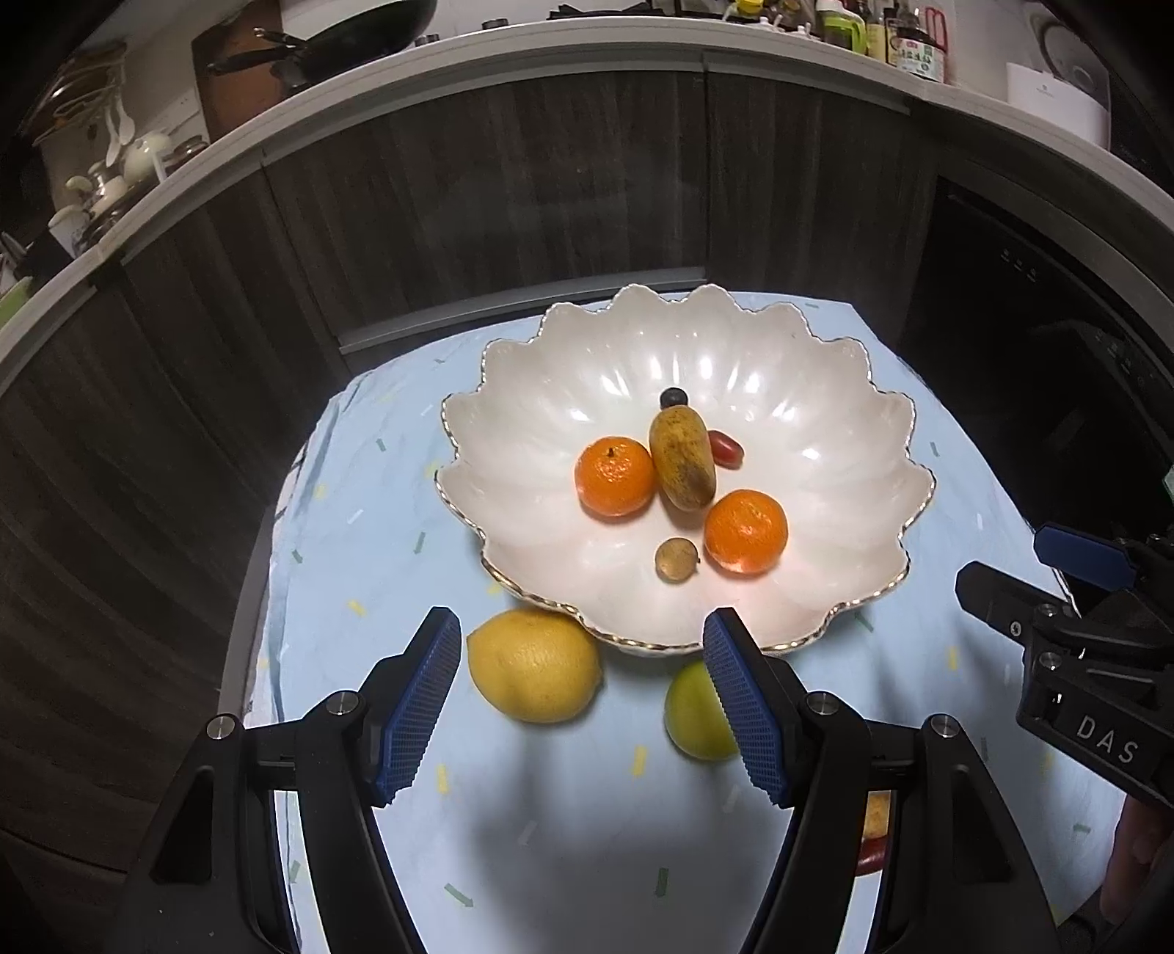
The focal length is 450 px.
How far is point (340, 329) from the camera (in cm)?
59.0
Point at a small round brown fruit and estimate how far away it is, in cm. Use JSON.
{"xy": [676, 559], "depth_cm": 22.7}
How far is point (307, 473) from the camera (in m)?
0.317
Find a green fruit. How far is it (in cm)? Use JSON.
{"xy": [694, 716], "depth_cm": 16.5}
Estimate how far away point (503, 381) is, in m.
0.293
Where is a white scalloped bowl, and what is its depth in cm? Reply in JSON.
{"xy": [821, 410], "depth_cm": 28.0}
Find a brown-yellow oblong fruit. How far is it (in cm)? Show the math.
Location: (682, 458)
Endpoints: (654, 465), (711, 452)
Size in the image = √((711 - 654)² + (465 - 452)²) = 58 px
Real size ≈ 3.2 cm
Distance from the camera = focal length × real size / size in the image = 450 × 3.2 / 58 = 24.8 cm
